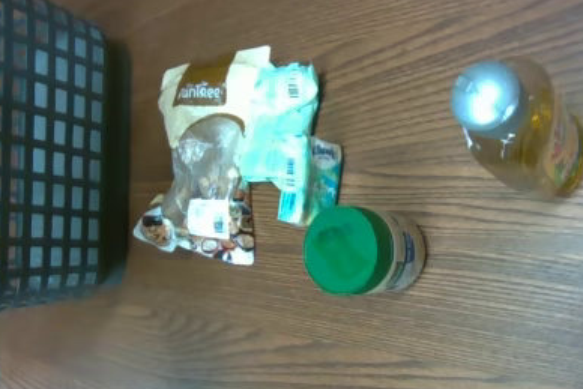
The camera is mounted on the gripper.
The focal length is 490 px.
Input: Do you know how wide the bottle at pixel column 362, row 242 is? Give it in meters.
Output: 0.061 m
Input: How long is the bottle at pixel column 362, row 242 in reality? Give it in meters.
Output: 0.097 m
